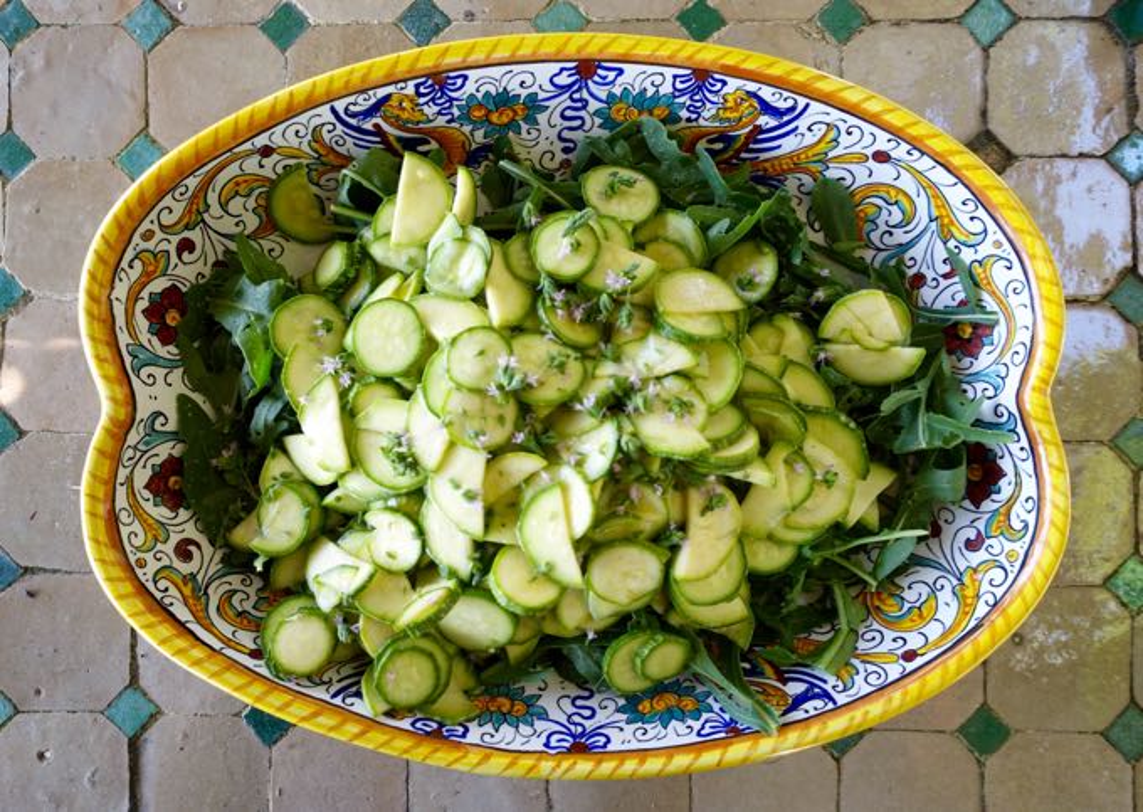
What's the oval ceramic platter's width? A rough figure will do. 42 cm.
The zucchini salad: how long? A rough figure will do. 36 cm.
